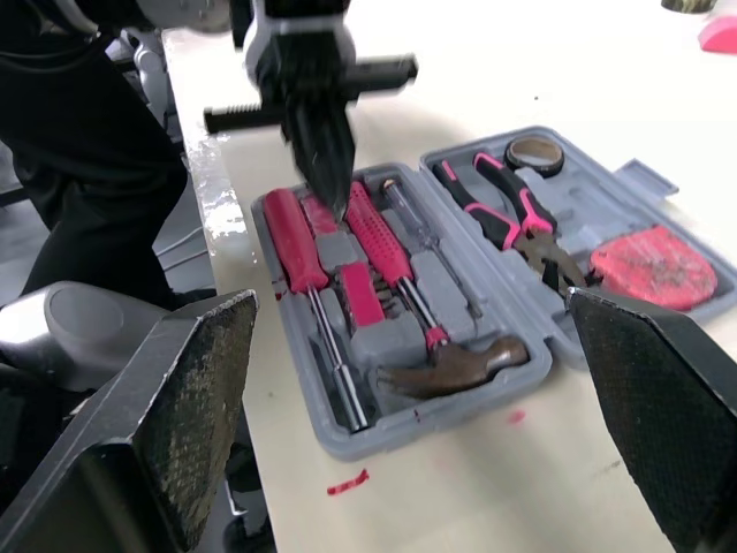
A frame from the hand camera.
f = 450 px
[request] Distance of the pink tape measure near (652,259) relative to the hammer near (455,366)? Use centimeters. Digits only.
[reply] 13.8
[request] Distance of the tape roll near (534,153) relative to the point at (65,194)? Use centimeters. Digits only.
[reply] 82.6
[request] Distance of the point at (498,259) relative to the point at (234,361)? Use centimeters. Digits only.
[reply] 20.8
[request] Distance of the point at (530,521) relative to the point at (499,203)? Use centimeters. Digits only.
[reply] 19.9
